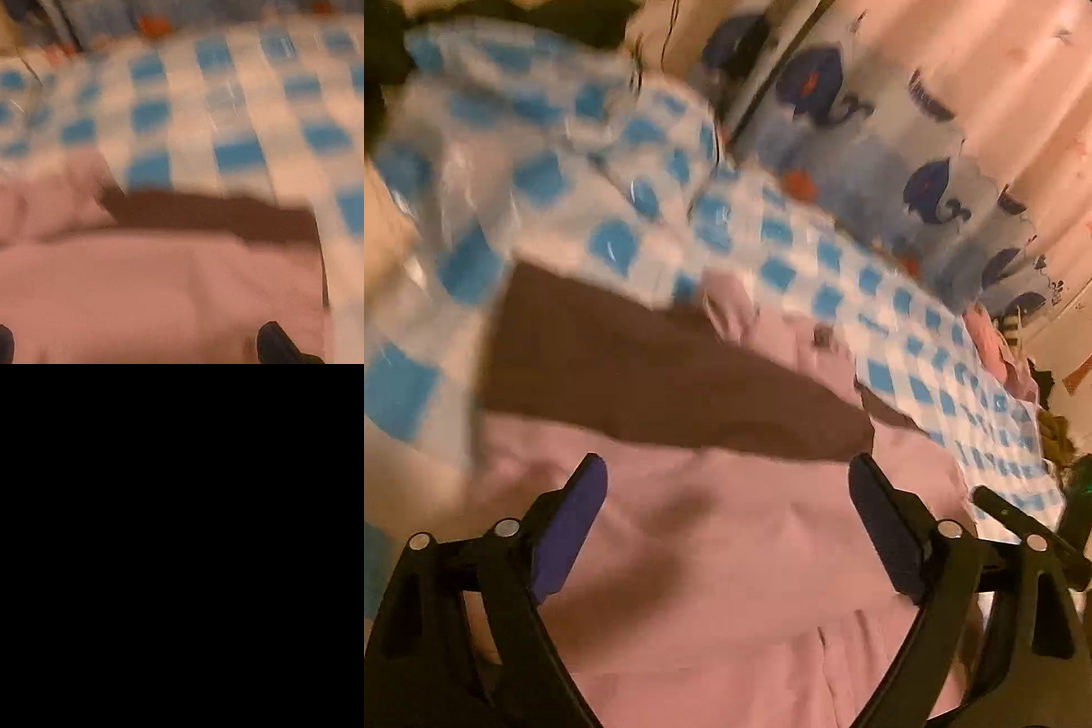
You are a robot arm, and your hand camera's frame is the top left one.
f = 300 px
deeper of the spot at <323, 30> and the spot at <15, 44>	the spot at <15, 44>
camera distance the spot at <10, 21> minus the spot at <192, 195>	19 in
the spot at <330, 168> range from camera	12 in
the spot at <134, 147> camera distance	16 in
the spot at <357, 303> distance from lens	7 in
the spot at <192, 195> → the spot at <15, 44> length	34 in
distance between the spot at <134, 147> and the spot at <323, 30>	16 in
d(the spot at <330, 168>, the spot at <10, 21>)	37 in
